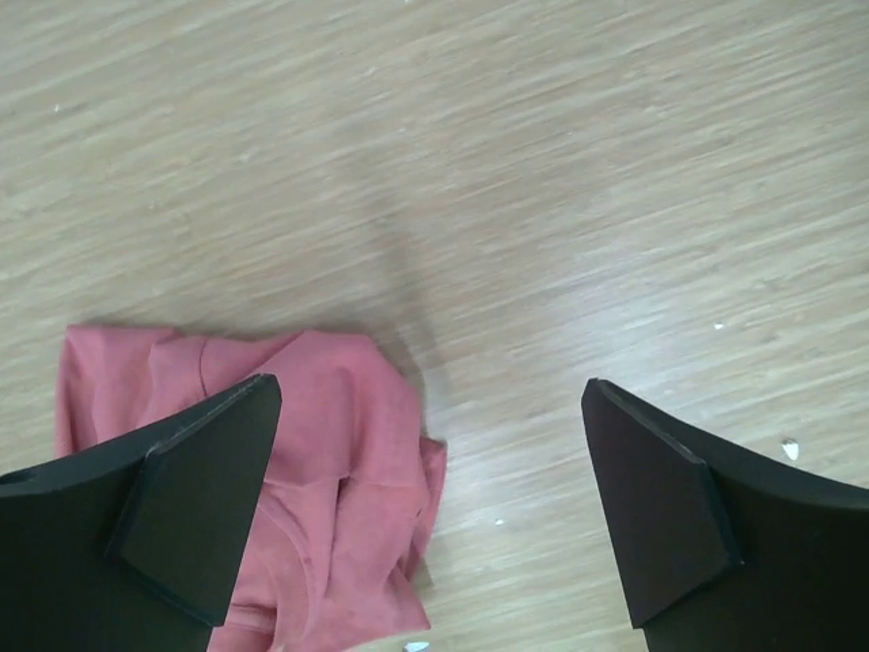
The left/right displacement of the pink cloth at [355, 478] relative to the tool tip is 45 mm to the left.
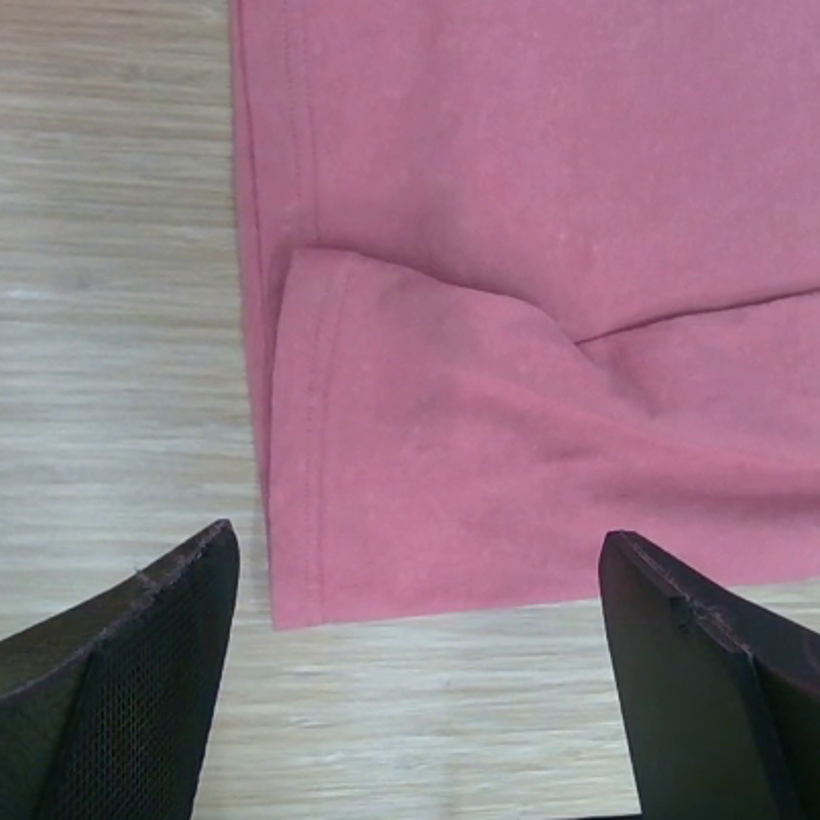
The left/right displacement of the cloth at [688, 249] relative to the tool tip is 96 mm to the right.
